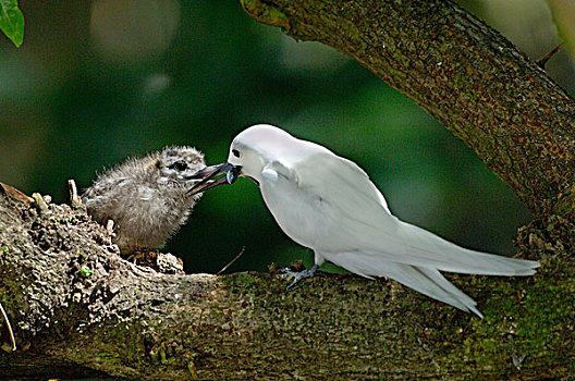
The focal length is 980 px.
- Width of the white tern seen at column 350, row 216 please. In cm, please. Round it. Format: JSON
- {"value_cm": 10}
- how long is the thing, the white tern seen at column 350, row 216
In cm, please. Round it. Format: JSON
- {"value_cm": 25}
- Please report the distance between the lens and the white tern seen at column 350, row 216. In cm, please. Round it. Format: JSON
- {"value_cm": 75}
- Give me the range from the camera to the gray chick seen at column 146, row 197. In cm, please. Round it. Format: JSON
- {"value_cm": 96}
